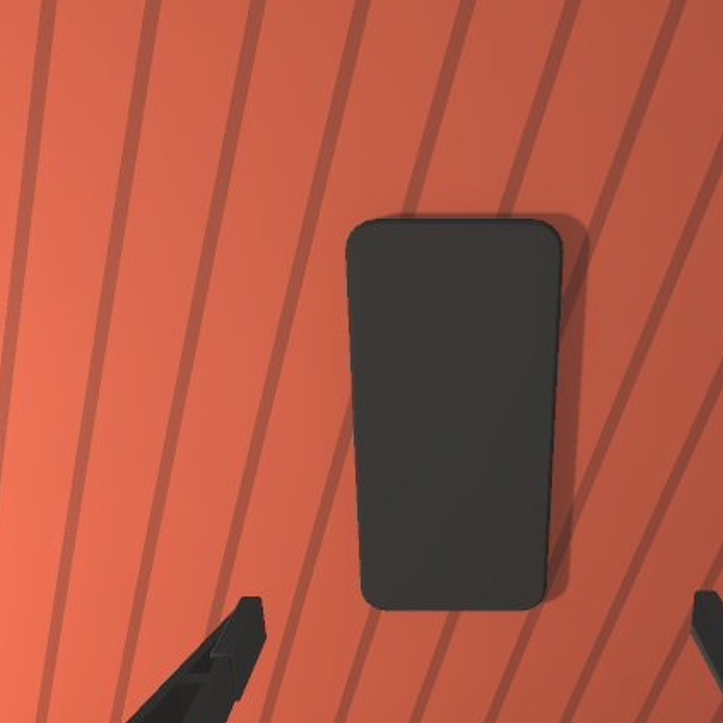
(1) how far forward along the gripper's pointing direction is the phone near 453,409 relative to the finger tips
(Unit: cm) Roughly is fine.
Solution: Around 10 centimetres
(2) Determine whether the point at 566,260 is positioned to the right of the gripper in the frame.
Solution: Yes
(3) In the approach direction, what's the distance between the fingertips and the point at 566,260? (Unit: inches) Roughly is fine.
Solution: Around 4 inches
